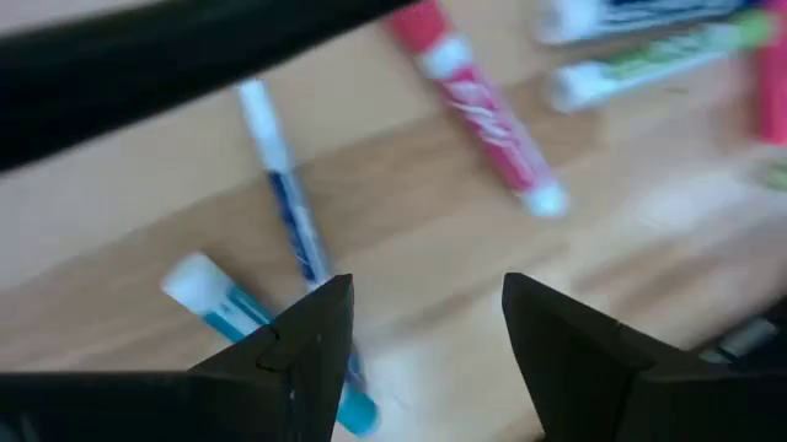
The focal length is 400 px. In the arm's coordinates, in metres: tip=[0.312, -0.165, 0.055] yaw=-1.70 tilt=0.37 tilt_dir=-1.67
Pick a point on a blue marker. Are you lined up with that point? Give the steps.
Blue marker: at (194, 284)
Where the gripper would land: (362, 220)
Error right in the image ≈ -0.066 m
Error up in the image ≈ -0.012 m
Image right, in the arm's axes = (cos(yaw), sin(yaw)) = (cos(-1.70), sin(-1.70)) = (-0.129, -0.992)
Image up, in the arm's axes = (-sin(yaw), cos(yaw)) = (0.992, -0.129)
Move = error right × image right + error up × image up = -0.066 × (-0.129, -0.992) + (-0.012) × (0.992, -0.129) = (-0.003, 0.067) m
New position = tip + move = (0.312, -0.165) + (-0.003, 0.067) = (0.309, -0.098) m
Length of the move = √((-0.003)² + 0.067²) = 0.067 m
Lined up (within 0.02 m)? 0.067 ≥ 0.02, so no
